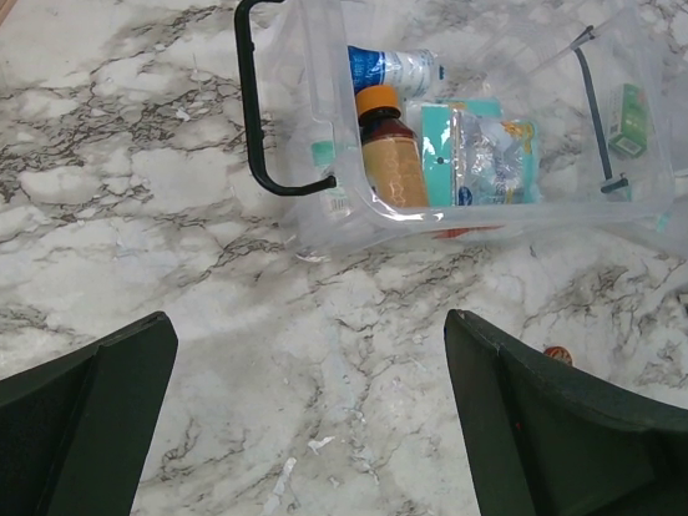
Were the black handle @ [246, 47] swapped with the blue label @ [368, 64], would the black handle @ [246, 47] move toward the right side of the frame?
A: no
B: yes
Answer: B: yes
If tape were laid horizontally from the left edge of the picture, which would it reach only using more tape, the blue label @ [368, 64] or the black handle @ [246, 47]?
A: the black handle
B: the blue label
Answer: B: the blue label
